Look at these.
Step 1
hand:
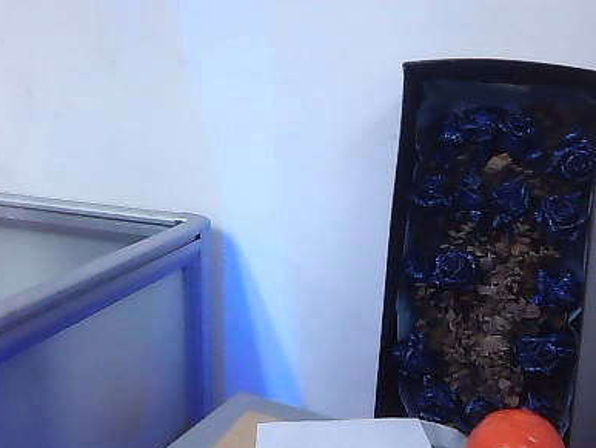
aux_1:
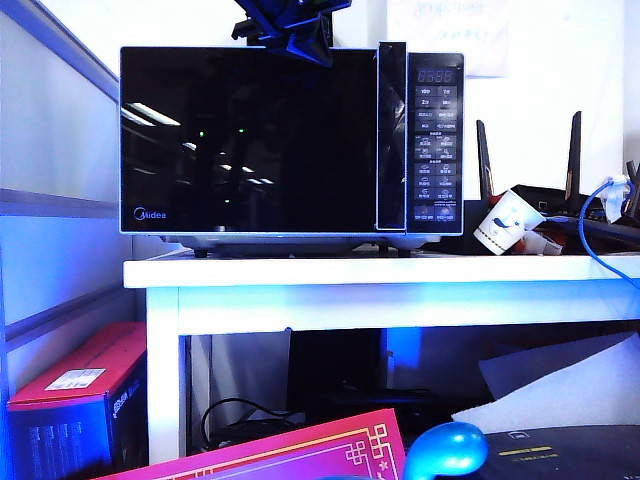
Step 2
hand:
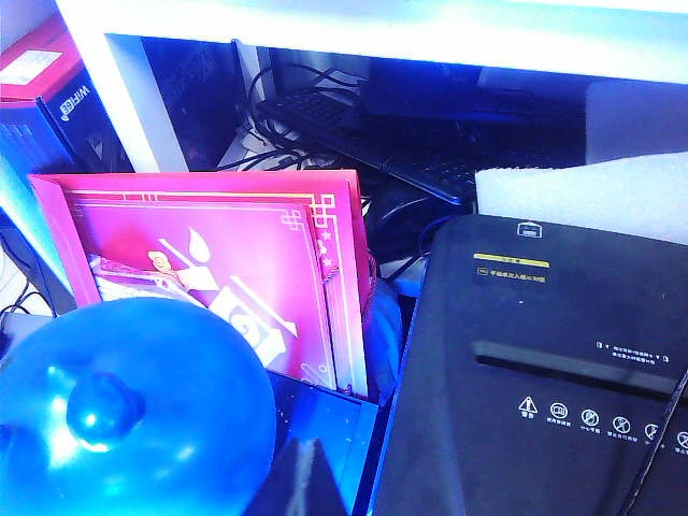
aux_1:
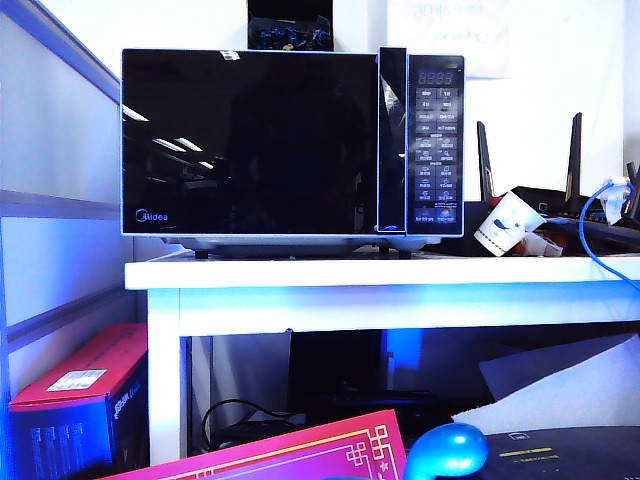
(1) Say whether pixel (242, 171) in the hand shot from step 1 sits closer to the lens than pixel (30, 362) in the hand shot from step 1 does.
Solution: nope
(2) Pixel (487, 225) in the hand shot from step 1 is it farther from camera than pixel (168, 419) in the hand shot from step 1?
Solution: nope
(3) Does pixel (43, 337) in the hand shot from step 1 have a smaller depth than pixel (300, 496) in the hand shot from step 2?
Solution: nope
